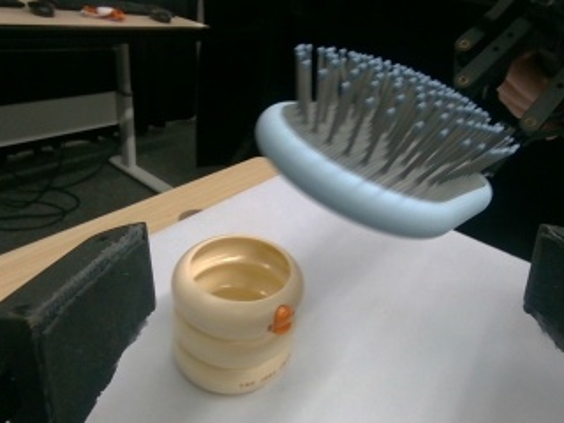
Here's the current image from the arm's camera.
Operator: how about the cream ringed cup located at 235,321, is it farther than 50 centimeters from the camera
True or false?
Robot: False.
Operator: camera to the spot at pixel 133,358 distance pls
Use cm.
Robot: ~33.0 centimeters.
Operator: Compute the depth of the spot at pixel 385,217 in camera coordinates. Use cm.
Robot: ~10.0 centimeters.
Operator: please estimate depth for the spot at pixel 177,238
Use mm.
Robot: ~475 millimeters.
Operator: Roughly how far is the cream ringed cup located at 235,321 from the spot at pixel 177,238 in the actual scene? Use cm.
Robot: ~23.6 centimeters.
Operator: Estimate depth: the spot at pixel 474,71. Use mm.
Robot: ~202 millimeters.
